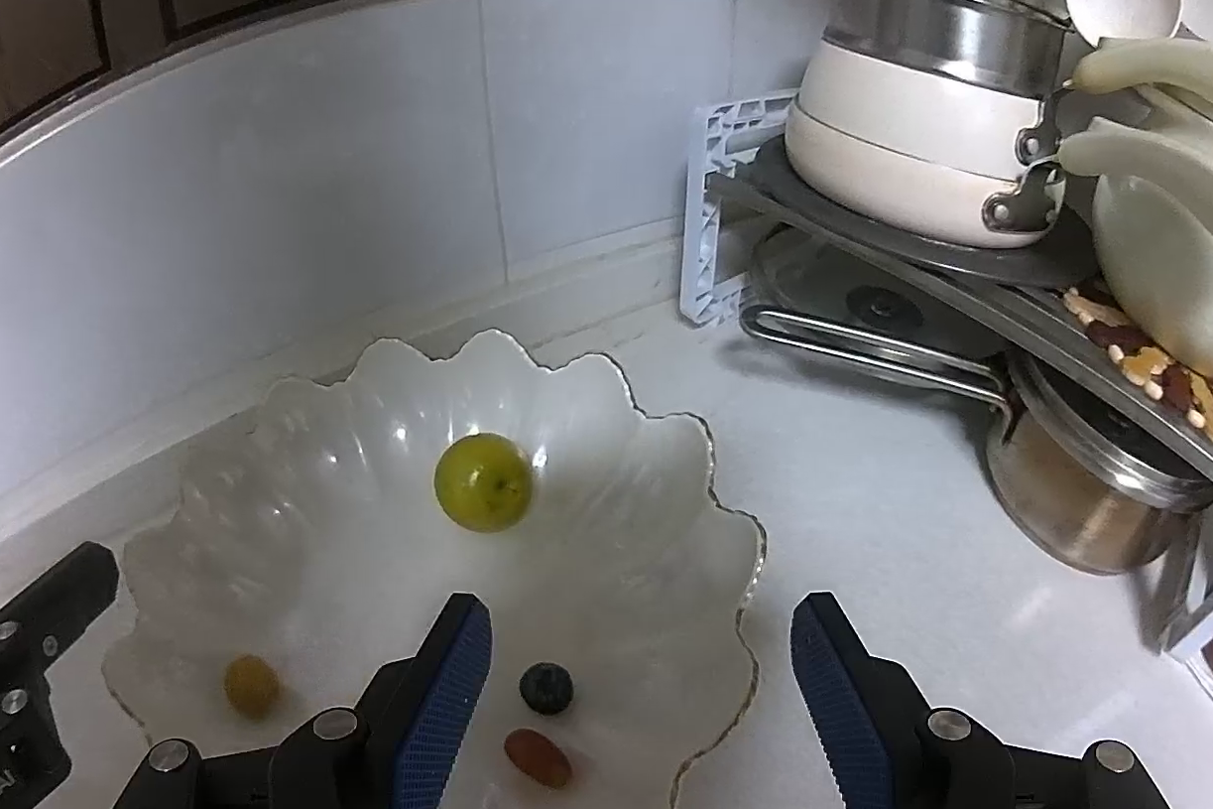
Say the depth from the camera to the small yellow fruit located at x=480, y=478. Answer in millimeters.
The depth is 278 mm.

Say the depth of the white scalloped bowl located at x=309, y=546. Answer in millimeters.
The depth is 283 mm.

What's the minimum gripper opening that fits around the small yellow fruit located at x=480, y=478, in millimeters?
Just about 48 mm.

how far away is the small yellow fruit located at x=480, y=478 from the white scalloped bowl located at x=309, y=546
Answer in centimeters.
Looks like 10.5 cm.

